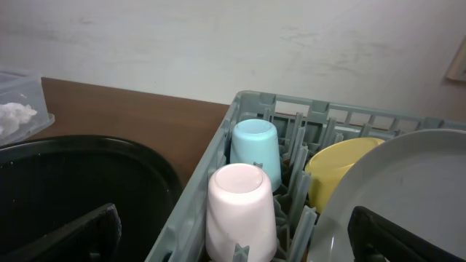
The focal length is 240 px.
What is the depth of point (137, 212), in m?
0.300
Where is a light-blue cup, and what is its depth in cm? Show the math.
Location: (255, 138)
Edges: (230, 155), (279, 155)
Span in pixels = 279 - 230 = 49 px
Physical span: about 6.4 cm
Distance = focal length * physical span / span in pixels = 240 * 6.4 / 49 = 31.3 cm
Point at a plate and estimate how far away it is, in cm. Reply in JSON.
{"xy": [405, 181], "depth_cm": 19.3}
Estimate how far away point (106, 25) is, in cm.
60.7
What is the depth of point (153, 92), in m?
0.669
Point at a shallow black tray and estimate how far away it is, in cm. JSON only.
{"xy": [68, 174], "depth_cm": 35.1}
